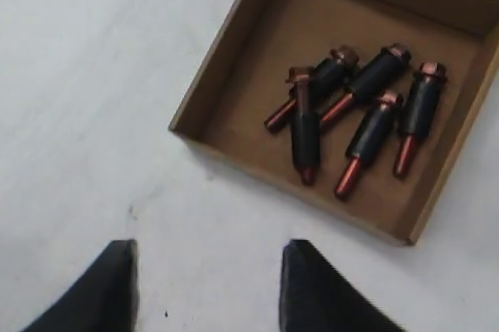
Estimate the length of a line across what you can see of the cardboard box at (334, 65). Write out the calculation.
Actual size: about 15.0 cm
Edge pixels: (228, 15), (469, 129)
Size in the image = sqrt((469 - 228)^2 + (129 - 15)^2) = 267 px
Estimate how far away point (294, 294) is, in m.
0.10
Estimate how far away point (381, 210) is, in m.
0.31
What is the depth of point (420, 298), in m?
0.30
